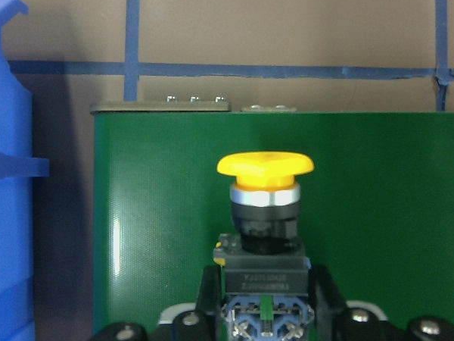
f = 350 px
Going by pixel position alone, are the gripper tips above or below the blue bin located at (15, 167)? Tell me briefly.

The gripper tips appear below the blue bin located at (15, 167) in the photo.

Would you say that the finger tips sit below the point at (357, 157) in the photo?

Yes.

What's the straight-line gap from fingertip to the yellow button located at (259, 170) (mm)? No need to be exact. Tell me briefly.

56 mm away.

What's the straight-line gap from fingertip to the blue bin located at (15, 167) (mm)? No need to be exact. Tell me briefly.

168 mm away.

